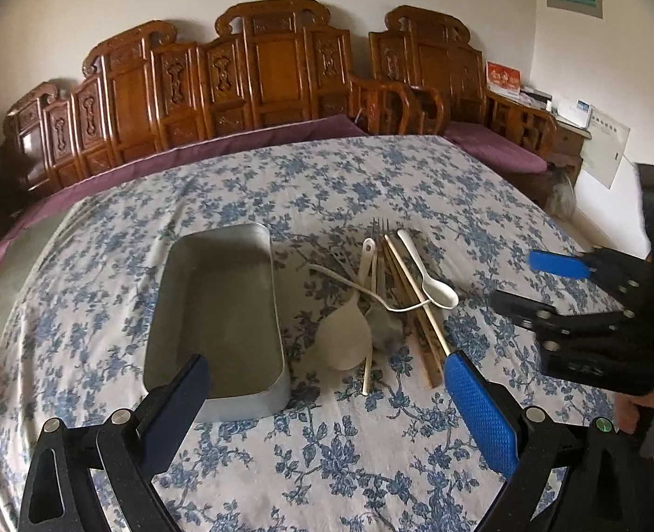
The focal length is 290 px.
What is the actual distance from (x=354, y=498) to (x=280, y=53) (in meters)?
1.446

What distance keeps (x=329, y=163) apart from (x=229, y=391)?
488mm

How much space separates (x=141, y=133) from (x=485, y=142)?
60.91 inches

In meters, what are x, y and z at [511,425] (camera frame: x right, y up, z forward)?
(0.053, -0.045, 0.060)

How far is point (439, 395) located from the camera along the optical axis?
0.753 ft

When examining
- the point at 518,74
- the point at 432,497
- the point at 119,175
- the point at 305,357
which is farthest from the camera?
the point at 518,74

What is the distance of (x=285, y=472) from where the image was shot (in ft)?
0.604

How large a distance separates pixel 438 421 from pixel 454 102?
5.280 ft

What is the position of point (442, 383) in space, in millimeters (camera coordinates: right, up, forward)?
(109, -110, 238)

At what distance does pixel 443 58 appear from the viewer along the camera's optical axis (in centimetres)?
115.1

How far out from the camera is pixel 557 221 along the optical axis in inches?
52.14

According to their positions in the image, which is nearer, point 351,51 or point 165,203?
point 165,203

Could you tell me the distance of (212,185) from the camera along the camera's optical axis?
20.84 inches

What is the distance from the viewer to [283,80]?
109.8cm

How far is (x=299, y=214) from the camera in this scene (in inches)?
17.28

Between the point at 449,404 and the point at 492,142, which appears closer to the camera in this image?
the point at 449,404

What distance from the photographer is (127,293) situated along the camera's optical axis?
1.060 feet

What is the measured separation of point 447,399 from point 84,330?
441 millimetres

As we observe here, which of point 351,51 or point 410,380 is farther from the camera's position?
point 351,51

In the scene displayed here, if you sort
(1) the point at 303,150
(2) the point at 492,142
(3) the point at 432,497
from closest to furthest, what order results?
(3) the point at 432,497
(1) the point at 303,150
(2) the point at 492,142

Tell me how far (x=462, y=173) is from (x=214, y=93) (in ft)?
3.597

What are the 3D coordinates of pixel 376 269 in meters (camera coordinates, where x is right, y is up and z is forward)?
(0.060, -0.005, 0.344)

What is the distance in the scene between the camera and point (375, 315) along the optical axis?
0.980 feet
